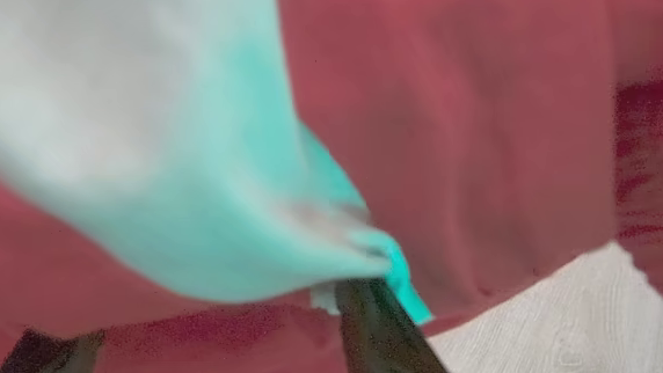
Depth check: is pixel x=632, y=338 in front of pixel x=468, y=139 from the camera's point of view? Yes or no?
No.
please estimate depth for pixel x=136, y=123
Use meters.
Roughly 0.072 m.
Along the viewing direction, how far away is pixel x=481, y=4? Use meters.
Roughly 0.091 m.
